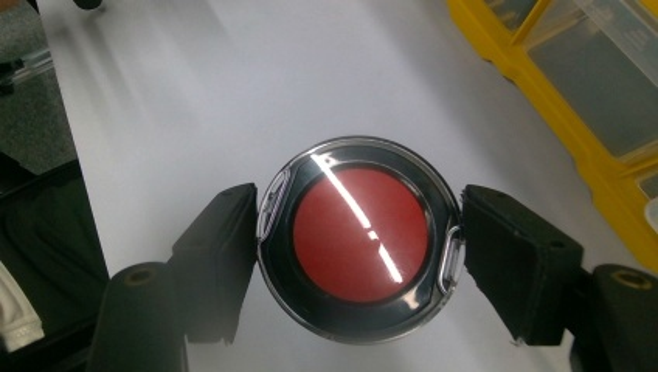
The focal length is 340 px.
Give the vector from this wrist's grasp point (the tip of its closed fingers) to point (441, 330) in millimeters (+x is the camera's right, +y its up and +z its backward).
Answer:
(69, -93, -118)

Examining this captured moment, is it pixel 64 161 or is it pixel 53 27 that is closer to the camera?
pixel 53 27

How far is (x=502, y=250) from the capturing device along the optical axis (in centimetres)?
8.0

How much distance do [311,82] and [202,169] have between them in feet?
0.383

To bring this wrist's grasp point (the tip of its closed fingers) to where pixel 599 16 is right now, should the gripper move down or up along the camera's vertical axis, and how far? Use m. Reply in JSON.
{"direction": "up", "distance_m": 0.098}

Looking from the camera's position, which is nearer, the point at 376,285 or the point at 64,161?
the point at 376,285

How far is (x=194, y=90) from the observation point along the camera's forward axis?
295mm

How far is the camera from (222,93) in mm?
292

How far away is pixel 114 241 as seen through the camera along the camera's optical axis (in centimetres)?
26.3

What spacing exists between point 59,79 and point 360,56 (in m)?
0.274

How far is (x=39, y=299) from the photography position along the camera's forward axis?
1.102ft

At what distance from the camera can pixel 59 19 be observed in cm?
32.5

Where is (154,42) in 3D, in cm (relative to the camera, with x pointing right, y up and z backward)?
(-16.2, 13.3, -31.2)

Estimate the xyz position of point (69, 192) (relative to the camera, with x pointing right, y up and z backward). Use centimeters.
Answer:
(-29.8, -0.9, -38.5)

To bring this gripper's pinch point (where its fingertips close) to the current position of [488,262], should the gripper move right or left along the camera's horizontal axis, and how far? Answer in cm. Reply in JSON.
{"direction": "right", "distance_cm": 3.2}

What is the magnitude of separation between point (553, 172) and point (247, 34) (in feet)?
0.923

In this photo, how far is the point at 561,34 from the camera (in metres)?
0.225

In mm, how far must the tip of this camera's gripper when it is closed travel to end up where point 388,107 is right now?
185

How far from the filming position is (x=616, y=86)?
207 millimetres

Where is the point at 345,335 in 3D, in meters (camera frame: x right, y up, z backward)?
(0.005, -0.041, -0.091)

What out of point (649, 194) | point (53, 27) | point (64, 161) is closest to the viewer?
point (649, 194)

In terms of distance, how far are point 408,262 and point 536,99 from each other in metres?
0.230

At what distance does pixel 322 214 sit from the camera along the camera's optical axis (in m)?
0.093

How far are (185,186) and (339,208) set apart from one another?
0.214 metres

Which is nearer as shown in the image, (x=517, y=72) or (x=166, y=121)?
(x=517, y=72)

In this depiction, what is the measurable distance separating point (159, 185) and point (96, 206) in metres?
0.053

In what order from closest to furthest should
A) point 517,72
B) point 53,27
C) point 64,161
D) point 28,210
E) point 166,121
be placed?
point 517,72
point 166,121
point 53,27
point 28,210
point 64,161
